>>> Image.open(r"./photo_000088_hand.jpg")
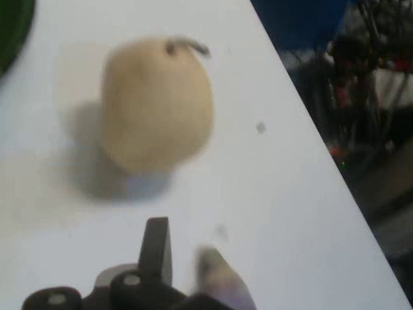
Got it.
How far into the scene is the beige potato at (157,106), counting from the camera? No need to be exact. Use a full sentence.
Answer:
The picture puts the beige potato at (157,106) at a depth of 0.30 m.
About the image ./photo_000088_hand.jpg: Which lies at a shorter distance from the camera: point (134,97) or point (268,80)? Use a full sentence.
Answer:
Looking at point (134,97) and point (268,80), the camera sits closer to point (134,97).
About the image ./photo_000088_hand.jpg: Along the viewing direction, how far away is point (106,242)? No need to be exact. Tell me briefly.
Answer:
Point (106,242) is at a depth of 0.34 m.
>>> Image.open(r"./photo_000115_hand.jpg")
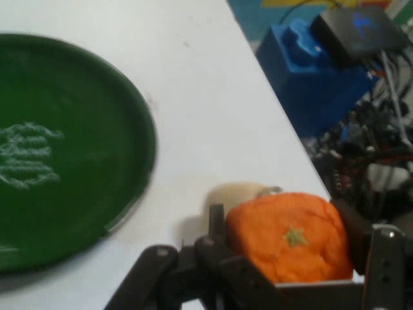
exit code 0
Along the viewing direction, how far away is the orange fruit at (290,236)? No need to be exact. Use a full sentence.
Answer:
In this image, the depth of the orange fruit at (290,236) is roughly 0.15 m.
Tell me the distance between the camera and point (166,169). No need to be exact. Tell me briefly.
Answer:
The scene depth at point (166,169) is 0.37 m.
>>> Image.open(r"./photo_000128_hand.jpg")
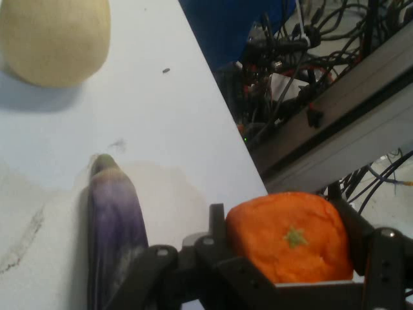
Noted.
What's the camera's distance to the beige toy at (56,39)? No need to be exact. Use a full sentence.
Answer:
The estimated depth of the beige toy at (56,39) from the camera is 0.23 m.
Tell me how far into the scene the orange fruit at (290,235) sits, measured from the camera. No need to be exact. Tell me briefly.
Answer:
The depth of the orange fruit at (290,235) is 0.15 m.
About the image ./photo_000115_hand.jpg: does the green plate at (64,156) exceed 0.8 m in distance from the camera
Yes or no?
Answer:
no
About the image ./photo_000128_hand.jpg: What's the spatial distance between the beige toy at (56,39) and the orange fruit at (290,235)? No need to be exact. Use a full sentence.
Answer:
The distance from the beige toy at (56,39) to the orange fruit at (290,235) is 0.17 m.
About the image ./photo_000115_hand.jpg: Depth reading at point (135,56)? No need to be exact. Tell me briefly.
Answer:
The picture puts point (135,56) at a depth of 0.43 m.
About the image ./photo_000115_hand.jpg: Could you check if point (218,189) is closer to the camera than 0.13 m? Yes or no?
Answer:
no
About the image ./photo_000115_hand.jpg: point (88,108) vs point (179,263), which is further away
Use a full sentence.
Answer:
Of the pair point (88,108) and point (179,263), the one farther out is point (88,108).
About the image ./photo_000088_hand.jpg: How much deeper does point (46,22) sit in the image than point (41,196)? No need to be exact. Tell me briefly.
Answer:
The range offset of point (46,22) beyond point (41,196) is 0.05 m.
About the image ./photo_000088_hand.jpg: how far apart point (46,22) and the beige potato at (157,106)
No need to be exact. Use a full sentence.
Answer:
The beige potato at (157,106) lies at a distance from point (46,22) of about 0.14 m.
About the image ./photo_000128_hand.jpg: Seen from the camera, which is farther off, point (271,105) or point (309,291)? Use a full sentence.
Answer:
Of point (271,105) and point (309,291), the one sitting further away is point (271,105).
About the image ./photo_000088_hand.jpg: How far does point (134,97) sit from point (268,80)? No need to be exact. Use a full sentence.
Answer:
Measured in 3D, the distance from point (268,80) to point (134,97) is 0.16 m.
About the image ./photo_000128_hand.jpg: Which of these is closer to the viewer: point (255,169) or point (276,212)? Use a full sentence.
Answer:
In the comparison between point (255,169) and point (276,212), the closer to the camera is point (276,212).
